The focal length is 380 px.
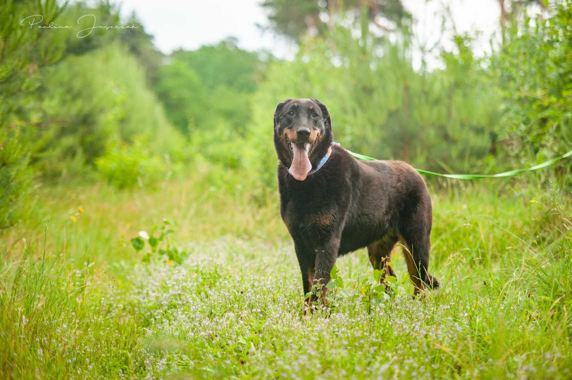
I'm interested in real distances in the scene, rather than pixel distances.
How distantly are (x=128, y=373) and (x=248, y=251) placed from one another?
2.56 m

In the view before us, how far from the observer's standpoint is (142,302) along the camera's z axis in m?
3.59

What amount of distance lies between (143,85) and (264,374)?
18173 mm

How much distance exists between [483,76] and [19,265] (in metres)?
7.49

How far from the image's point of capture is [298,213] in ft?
10.1

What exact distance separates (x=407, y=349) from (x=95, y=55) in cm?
1270

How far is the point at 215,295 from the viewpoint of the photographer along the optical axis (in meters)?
3.16

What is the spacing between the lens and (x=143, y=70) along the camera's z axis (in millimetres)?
19344

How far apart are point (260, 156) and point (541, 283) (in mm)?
6477

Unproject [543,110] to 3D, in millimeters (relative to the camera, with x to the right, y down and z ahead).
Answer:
(3501, -1084, 5176)

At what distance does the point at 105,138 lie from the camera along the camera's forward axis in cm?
1172

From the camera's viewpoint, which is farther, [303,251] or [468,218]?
[468,218]

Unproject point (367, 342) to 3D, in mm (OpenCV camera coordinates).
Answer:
(489, 920, 2301)

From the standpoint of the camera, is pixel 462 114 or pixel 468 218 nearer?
pixel 468 218

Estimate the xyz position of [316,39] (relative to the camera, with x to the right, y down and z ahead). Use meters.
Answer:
(1.46, -7.14, 18.05)

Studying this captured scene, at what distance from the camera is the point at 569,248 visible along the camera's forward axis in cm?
316

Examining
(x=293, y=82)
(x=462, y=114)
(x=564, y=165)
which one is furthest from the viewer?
(x=293, y=82)

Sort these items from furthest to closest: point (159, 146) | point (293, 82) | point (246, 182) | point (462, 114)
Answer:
point (159, 146) > point (293, 82) > point (246, 182) > point (462, 114)

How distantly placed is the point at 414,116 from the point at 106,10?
5.29 meters

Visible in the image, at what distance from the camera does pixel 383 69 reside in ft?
24.4

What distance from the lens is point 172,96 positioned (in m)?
29.6

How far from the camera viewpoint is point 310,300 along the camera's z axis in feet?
9.83

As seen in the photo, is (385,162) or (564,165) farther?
(564,165)
